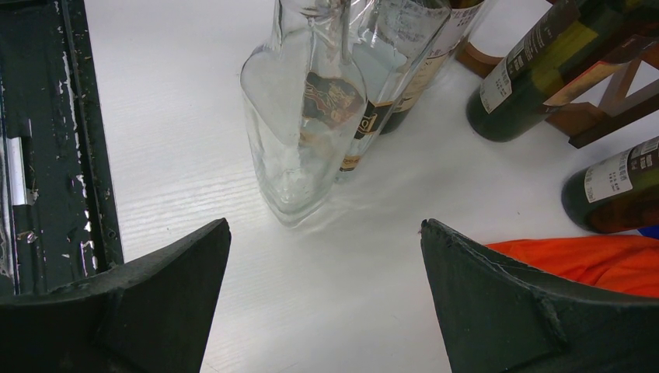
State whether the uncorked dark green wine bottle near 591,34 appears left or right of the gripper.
Right
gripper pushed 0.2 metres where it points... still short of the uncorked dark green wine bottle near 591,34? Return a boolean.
False
